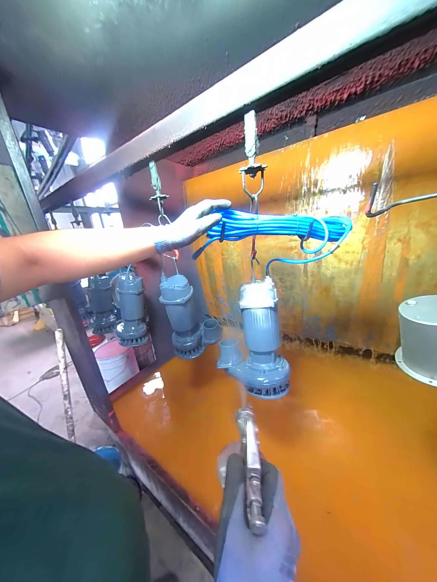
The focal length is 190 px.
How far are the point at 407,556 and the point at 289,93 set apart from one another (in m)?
1.403

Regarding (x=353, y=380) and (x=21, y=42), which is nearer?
(x=21, y=42)

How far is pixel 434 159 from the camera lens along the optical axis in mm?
797

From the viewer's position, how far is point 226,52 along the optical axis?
640 millimetres

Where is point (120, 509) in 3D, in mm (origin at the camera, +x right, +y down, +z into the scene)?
(-133, 299, 260)

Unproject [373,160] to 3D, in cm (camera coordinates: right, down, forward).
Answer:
(74.3, -62.4, 90.9)

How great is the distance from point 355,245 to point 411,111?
0.564 m

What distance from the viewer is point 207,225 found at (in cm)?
42.3

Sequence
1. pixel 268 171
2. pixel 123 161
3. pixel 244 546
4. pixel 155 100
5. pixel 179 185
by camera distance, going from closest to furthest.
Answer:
pixel 244 546 → pixel 123 161 → pixel 155 100 → pixel 268 171 → pixel 179 185

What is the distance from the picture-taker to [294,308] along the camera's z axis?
1375mm

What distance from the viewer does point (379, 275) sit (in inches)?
40.50

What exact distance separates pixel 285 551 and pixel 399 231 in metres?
1.222

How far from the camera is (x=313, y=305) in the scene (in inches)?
50.32

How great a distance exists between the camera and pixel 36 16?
50.1cm

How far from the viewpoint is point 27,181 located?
0.715 metres

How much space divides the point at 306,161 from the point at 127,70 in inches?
36.29

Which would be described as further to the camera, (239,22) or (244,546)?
(239,22)

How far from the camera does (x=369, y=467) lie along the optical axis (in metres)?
0.856

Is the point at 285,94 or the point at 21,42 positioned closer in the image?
the point at 285,94

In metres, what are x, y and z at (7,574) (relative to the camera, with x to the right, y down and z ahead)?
(-0.169, 0.227, 0.153)

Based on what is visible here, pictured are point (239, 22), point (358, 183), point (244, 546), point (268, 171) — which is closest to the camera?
point (244, 546)

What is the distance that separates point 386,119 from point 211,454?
179.8cm

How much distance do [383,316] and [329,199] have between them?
0.736 m
